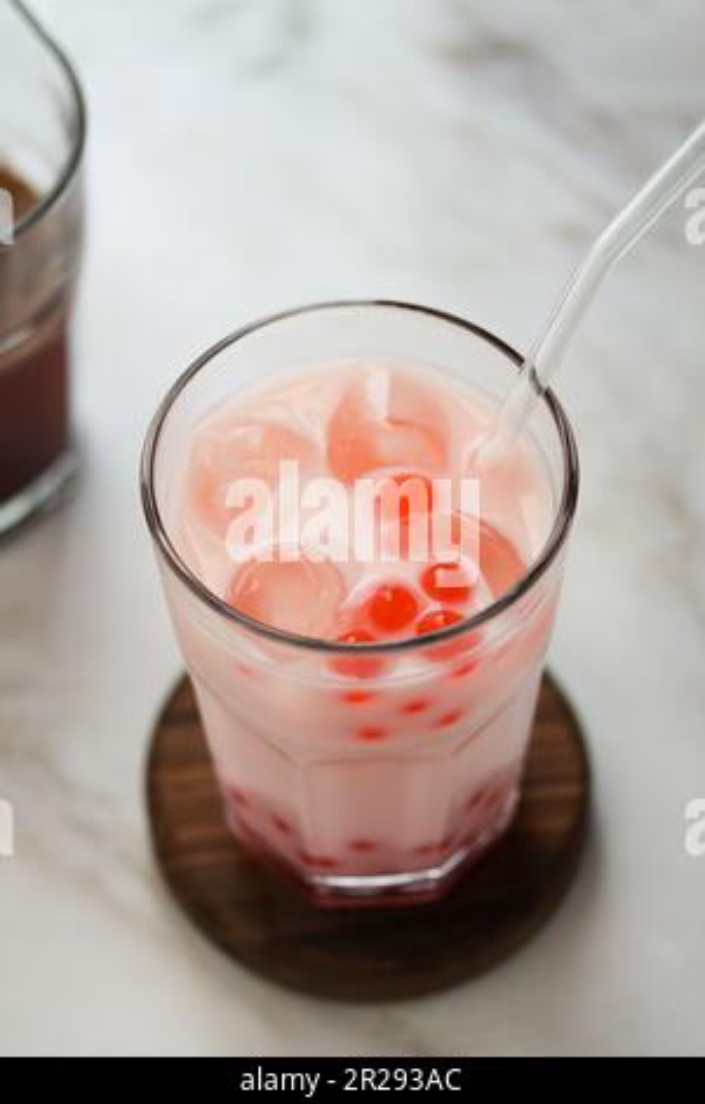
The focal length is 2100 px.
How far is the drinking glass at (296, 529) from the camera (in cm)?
44.7
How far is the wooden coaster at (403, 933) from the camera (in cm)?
48.7
